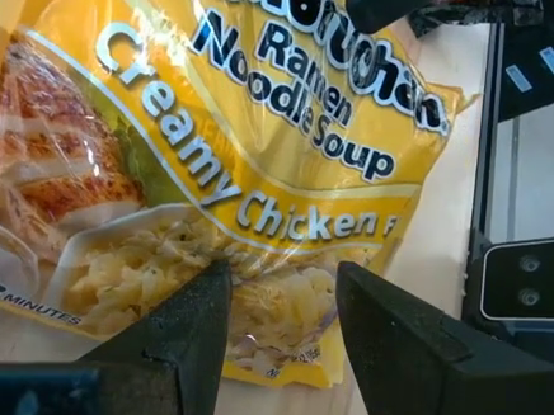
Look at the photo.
Q1. For the spot at (409, 338) and the spot at (266, 89), which is farther from the camera?
A1. The spot at (266, 89).

Q2. What distance is the spot at (99, 32) from the camera at?
A2. 7.5 centimetres.

Q3. Estimate the camera's range to the spot at (50, 128).
A3. 7.6 centimetres.

Q4. Say the depth of the spot at (394, 292).
A4. 8.6 centimetres.

Q5. What's the depth of the spot at (211, 174) in this frame?
A5. 8.9 centimetres.

Q6. For this image, determine the depth of the spot at (38, 239).
A6. 8.1 centimetres.

Q7. What is the direct line distance between the spot at (99, 32) and the spot at (50, 128)?
A7. 2.1 centimetres.

